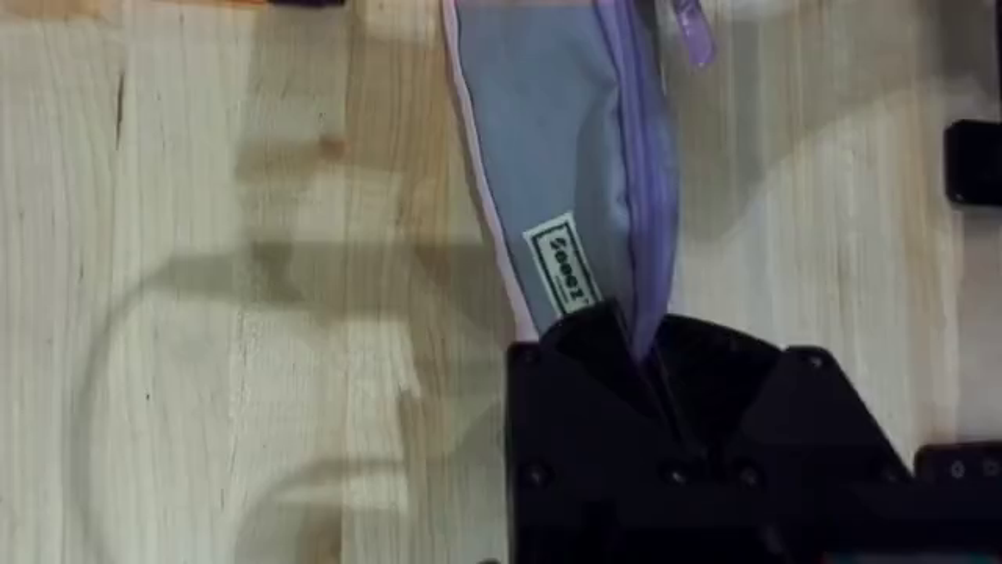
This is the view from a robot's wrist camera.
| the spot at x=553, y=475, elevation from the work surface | 6.6 in |
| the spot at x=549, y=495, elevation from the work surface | 6.7 in |
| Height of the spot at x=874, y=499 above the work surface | 7.3 in |
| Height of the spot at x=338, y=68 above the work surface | 0.0 in |
